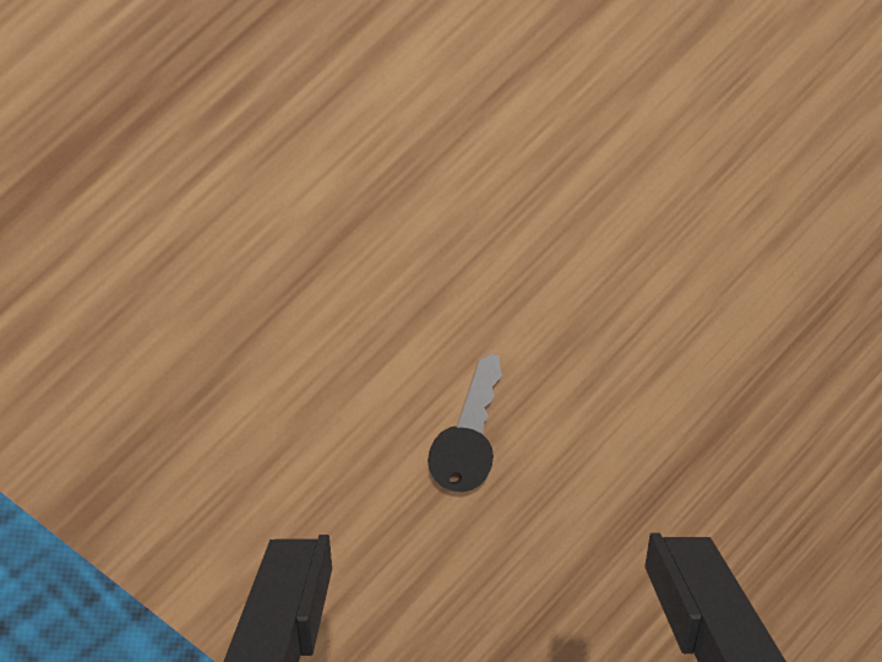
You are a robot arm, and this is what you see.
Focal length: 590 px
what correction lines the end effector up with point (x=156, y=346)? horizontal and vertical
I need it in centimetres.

8.8 centimetres to the left; 2.7 centimetres up

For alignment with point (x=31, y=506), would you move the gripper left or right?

left

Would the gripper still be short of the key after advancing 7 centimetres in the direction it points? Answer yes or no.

no

